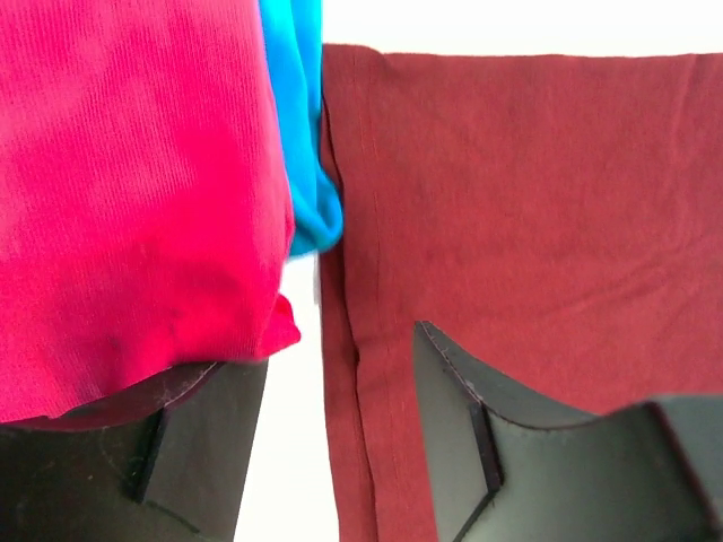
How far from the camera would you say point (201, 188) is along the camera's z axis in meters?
0.098

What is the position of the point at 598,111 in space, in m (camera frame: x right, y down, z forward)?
(0.109, -0.075, 0.197)

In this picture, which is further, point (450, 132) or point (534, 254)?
point (534, 254)

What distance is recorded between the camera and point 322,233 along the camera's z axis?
0.145 meters

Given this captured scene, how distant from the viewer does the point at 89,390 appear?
10.4cm

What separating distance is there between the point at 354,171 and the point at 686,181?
185 mm

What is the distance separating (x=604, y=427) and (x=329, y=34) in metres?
0.149

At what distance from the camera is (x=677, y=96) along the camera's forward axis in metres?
0.210

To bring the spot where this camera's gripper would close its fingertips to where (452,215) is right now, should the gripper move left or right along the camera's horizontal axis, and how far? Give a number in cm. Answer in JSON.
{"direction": "right", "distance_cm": 4.6}

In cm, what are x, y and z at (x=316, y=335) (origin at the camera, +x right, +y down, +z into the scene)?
(-1.6, 2.4, 18.4)

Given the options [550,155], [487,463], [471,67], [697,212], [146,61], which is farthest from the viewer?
[697,212]

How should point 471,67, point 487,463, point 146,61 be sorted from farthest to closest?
point 471,67 > point 146,61 > point 487,463

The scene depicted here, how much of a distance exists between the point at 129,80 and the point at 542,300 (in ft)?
0.646

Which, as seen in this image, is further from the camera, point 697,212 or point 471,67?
point 697,212

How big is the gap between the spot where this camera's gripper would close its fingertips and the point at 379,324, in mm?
45

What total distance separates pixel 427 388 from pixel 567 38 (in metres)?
0.157

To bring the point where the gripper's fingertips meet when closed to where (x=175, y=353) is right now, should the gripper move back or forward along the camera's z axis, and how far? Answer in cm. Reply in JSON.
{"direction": "back", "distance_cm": 4.3}

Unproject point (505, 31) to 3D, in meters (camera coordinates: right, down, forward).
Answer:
(0.058, -0.096, 0.170)

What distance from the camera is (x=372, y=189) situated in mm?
172

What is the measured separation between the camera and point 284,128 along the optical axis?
5.42 inches

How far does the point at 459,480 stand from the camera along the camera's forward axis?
3.35 inches

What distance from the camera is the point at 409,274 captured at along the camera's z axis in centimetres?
18.9

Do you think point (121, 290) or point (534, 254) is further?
point (534, 254)

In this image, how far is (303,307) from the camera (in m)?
0.178

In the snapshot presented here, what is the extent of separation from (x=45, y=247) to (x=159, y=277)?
2.3 cm

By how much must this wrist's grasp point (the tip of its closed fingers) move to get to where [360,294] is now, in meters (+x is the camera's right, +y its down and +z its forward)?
(0.007, -0.010, 0.035)
